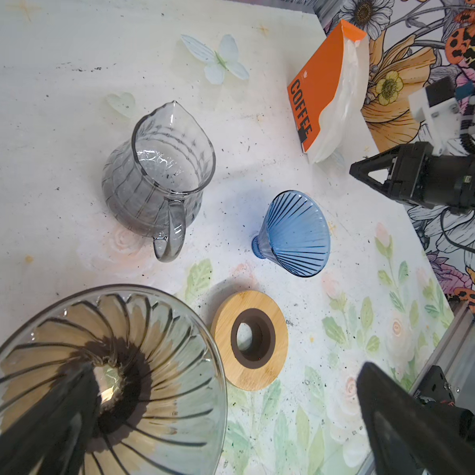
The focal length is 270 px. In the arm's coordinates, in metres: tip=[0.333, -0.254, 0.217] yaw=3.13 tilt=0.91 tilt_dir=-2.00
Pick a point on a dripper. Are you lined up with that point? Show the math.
Dripper: pixel (154, 329)
Where the gripper would land if lowered straight down: (169, 362)
Error right in the image ≈ -0.012 m
Error up in the image ≈ 0.017 m
Image right, in the arm's axes = (cos(yaw), sin(yaw)) = (cos(3.13), sin(3.13)) = (-1.000, 0.012)
Image up, in the arm's axes = (-sin(yaw), cos(yaw)) = (-0.012, -1.000)
Move = error right * image right + error up * image up = -0.012 * (-1.000, 0.012) + 0.017 * (-0.012, -1.000) = (0.012, -0.017) m
New position = tip + move = (0.333, -0.254) + (0.012, -0.017) = (0.345, -0.271) m
Distance to move = sqrt(0.012^2 + (-0.017)^2) = 0.021 m
Lined up (within 0.02 m)? 0.021 >= 0.02, so no
